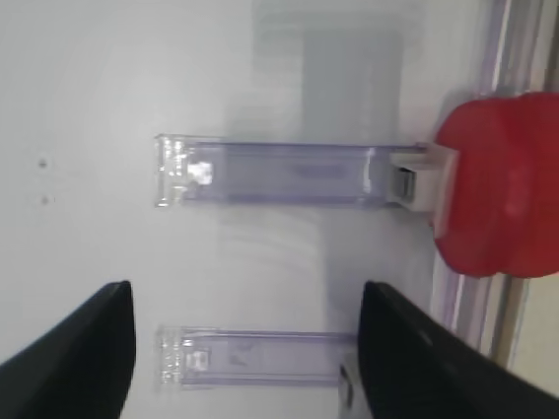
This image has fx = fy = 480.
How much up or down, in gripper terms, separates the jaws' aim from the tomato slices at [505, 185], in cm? You need 0.4 cm up.
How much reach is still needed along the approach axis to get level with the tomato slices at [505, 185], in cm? Close to 7.0 cm.
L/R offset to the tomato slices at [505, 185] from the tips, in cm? Best guess: 9.9 cm right.
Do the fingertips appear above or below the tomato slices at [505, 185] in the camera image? In the camera image, the fingertips are below the tomato slices at [505, 185].
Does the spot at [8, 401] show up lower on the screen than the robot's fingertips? Yes.
